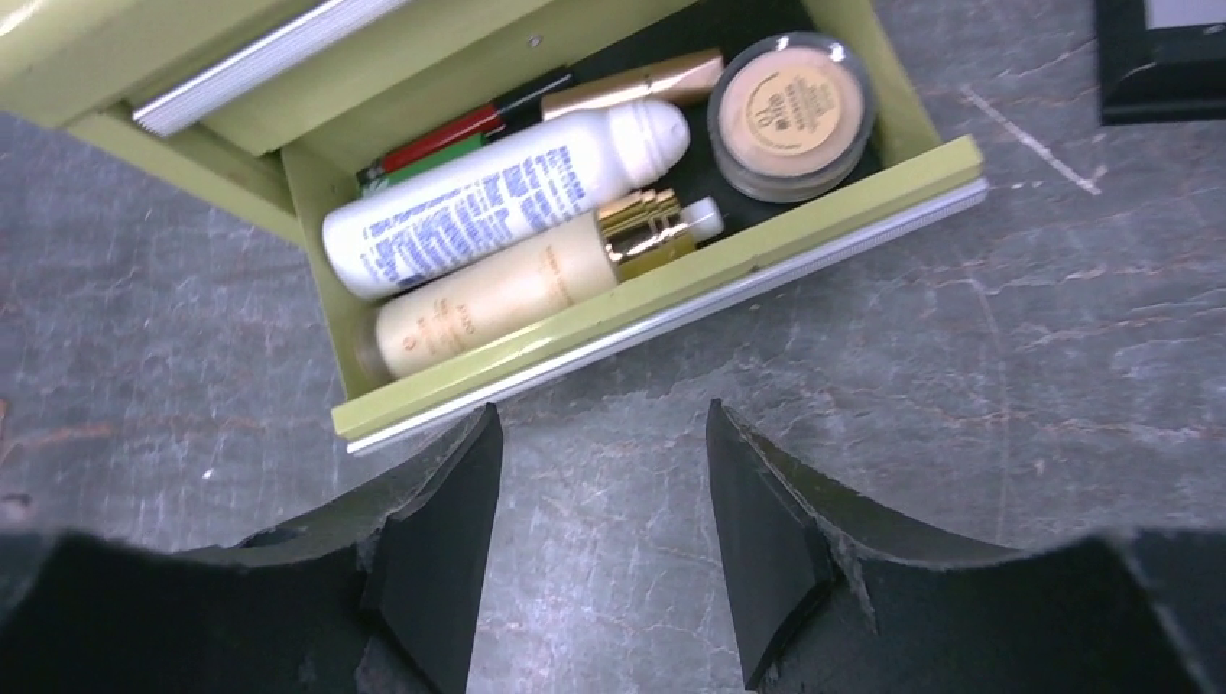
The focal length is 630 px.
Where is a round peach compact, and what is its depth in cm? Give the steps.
Position in the image: (794, 107)
Edges: (710, 134), (874, 100)
Size in the image = sqrt((874 - 710)**2 + (134 - 100)**2) = 167 px
True size ~ 6.2 cm
Distance from the camera = focal length * true size / size in the image = 630 * 6.2 / 167 = 23.4 cm
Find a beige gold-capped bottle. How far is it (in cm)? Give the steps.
Position in the image: (564, 266)
Edges: (359, 356), (713, 201)
Size in the image = sqrt((713 - 359)**2 + (356 - 201)**2) = 386 px
True size ~ 15.5 cm
Distance from the camera = focal length * true size / size in the image = 630 * 15.5 / 386 = 25.3 cm
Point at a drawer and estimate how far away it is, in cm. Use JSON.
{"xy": [269, 158], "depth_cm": 25.9}
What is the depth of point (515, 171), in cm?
24.4
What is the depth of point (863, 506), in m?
0.087
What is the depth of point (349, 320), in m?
0.259
